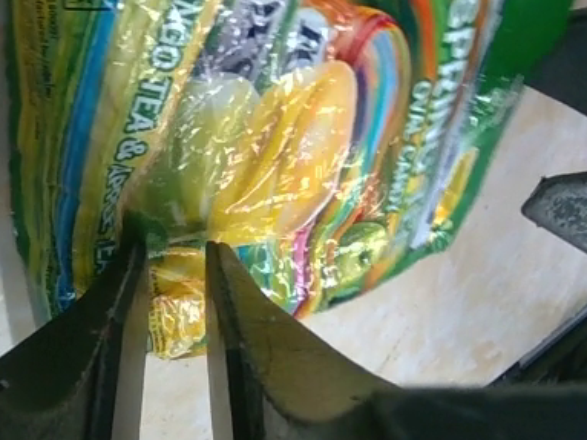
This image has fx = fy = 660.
Point (463, 295) has a depth from the camera of 34.8 centimetres.
The camera's distance to point (307, 296) is greater than its distance to point (273, 229) by 2.8 centimetres.
The camera's distance to point (409, 114) comes out to 15.7 centimetres.
Point (203, 20) sits 11.0 centimetres from the camera.
Point (135, 154) lies at roughly 11.7 centimetres from the camera.
Point (92, 272) appears at a camera distance of 12.3 centimetres.
